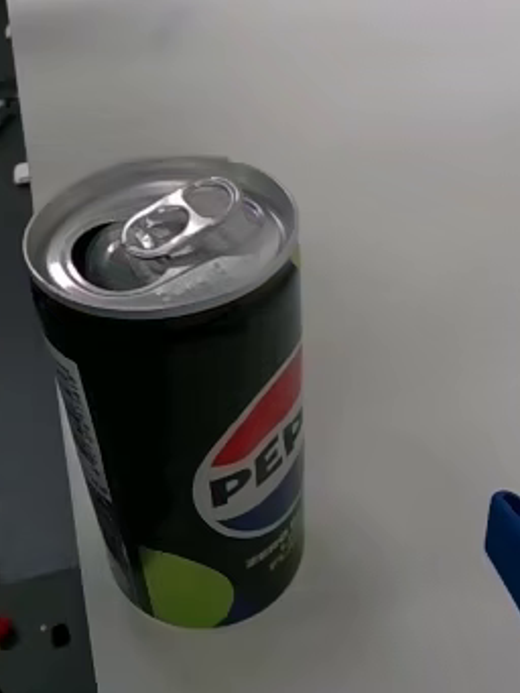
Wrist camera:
- Which one's further back, the point at (212, 442) or the point at (242, 637)?
- The point at (242, 637) is more distant.
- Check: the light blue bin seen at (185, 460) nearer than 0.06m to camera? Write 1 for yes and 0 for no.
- I can't answer that: there isn't a light blue bin in the photo.
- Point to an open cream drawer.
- No open cream drawer in view, so I can't say.
- Can you estimate how far the point at (297, 586) is from the aluminum can seen at (181, 393), in meters?
- That's roughly 0.086m.
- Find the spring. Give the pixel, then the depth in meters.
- I can't find the spring in this picture.
